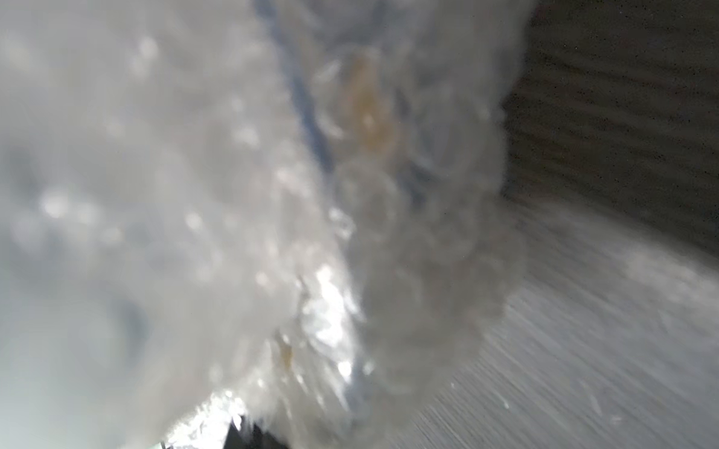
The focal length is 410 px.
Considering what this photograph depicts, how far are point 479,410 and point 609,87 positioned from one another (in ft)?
0.34

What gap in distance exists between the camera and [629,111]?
0.08 meters

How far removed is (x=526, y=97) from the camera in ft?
0.29

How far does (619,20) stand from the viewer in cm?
7.1

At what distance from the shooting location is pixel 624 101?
0.249 ft

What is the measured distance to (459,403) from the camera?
15.4 centimetres

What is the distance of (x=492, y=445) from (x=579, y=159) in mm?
98

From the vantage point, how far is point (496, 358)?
0.13 metres

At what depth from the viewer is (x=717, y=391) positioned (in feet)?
0.28

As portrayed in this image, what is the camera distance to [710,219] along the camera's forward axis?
0.245ft

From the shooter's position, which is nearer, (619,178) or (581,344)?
(619,178)

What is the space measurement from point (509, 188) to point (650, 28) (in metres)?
0.04

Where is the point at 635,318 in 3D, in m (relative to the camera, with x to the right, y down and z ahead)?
(0.049, 0.016, 0.091)

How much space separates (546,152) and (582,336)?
0.04 metres

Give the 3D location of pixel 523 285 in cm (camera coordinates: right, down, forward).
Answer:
(3.7, 1.3, 11.0)

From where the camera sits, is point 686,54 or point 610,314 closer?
point 686,54
